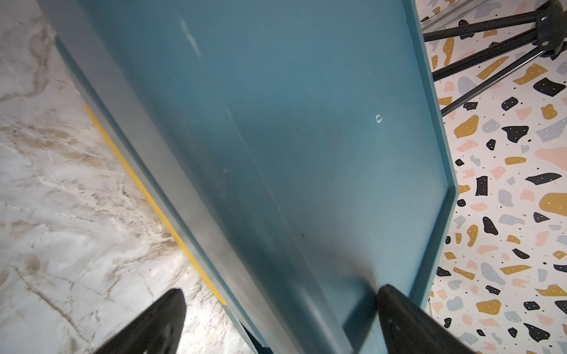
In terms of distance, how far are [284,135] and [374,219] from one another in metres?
0.065

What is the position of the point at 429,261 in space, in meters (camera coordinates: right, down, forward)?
(0.099, 0.048, 0.131)

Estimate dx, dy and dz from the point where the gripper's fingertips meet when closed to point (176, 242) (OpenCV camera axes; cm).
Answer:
(-12.5, 1.6, 14.3)

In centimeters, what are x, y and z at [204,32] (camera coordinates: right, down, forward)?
(-1.9, -3.6, 5.0)

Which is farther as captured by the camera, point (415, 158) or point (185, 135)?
point (415, 158)

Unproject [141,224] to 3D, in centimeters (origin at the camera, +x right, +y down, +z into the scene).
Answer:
(-15.4, 4.1, 21.9)

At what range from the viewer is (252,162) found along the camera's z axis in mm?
53

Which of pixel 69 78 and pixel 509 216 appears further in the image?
pixel 509 216

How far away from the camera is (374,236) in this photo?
0.321 feet

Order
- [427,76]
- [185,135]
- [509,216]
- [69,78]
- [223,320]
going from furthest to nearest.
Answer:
1. [509,216]
2. [223,320]
3. [69,78]
4. [427,76]
5. [185,135]

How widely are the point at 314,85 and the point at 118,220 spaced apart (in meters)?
0.237

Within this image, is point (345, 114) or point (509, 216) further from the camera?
point (509, 216)

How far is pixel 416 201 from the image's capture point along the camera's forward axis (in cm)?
13.3

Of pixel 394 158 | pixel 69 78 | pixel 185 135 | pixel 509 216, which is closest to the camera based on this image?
pixel 185 135

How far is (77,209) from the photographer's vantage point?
191 mm

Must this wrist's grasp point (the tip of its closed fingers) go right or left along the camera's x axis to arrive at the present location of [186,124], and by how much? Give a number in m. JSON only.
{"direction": "left", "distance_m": 0.022}

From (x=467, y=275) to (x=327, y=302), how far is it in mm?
825

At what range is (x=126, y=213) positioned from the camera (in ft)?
0.697

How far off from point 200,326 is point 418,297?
0.248 meters

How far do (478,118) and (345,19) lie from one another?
702mm

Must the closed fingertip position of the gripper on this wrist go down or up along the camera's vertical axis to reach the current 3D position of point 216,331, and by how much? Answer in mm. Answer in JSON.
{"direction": "down", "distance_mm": 130}

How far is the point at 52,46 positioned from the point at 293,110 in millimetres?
271

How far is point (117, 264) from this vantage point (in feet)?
0.674

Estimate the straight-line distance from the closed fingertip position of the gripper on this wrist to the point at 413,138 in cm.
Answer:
12.6

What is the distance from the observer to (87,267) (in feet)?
0.630

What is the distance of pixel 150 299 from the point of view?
0.721ft

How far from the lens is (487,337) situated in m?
0.606
